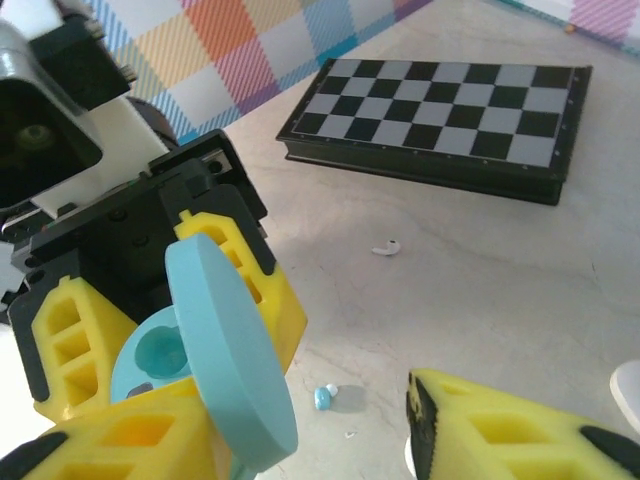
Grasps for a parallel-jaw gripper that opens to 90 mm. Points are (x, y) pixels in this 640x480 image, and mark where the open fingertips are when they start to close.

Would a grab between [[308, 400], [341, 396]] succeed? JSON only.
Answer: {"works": true}

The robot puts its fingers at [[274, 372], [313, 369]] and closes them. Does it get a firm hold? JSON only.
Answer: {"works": false, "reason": "misses"}

